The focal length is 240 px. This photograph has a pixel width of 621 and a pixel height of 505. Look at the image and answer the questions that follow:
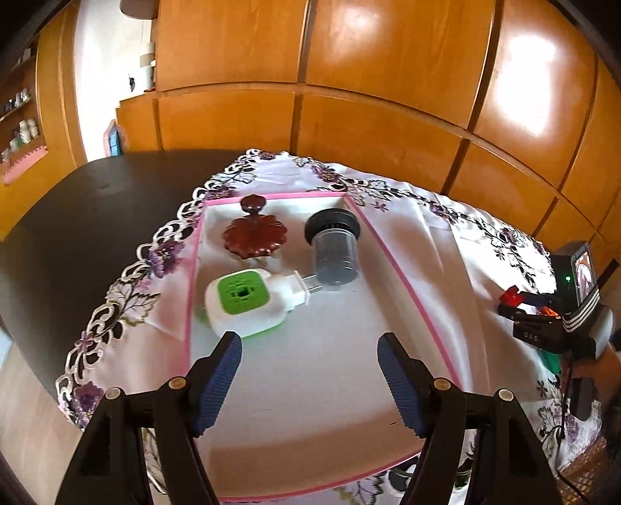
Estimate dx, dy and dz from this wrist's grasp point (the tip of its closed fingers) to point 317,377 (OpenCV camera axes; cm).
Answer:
(0.7, 4.4, 3.6)

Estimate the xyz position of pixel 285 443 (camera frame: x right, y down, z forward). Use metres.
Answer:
(-0.016, 0.116, 0.129)

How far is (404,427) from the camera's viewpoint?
141 mm

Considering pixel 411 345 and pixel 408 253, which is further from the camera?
pixel 408 253

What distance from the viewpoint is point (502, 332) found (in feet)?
0.726

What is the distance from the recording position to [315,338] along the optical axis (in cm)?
18.9

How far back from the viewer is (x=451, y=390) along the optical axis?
65 mm

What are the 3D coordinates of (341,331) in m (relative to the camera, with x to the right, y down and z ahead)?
(0.028, 0.050, 0.196)

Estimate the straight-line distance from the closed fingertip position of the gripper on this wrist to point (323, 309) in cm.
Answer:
8.0

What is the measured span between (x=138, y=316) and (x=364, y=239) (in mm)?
251

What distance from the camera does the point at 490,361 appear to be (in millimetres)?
190

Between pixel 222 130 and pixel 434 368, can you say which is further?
pixel 222 130

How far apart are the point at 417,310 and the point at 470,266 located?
0.184 m

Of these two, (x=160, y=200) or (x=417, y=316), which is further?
(x=160, y=200)

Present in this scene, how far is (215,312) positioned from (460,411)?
0.150m

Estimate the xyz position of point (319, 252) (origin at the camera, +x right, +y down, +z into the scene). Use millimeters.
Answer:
(9, -16, 211)

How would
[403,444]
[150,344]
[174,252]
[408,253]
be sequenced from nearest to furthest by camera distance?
[403,444], [150,344], [174,252], [408,253]

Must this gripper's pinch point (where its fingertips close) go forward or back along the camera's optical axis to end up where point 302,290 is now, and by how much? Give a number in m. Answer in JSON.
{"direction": "forward", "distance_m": 0.054}

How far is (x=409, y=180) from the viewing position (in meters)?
0.494

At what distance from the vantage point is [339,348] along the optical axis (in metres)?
0.185

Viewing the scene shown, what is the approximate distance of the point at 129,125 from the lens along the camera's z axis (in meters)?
0.461

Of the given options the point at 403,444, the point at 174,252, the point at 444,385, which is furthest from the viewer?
the point at 174,252

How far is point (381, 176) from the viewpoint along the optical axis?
501 mm

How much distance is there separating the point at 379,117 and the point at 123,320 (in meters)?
0.540

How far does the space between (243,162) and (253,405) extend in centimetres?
41.0

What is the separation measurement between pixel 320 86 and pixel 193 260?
423mm

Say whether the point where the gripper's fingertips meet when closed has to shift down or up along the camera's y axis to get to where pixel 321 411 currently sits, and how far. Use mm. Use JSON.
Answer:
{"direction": "down", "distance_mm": 65}
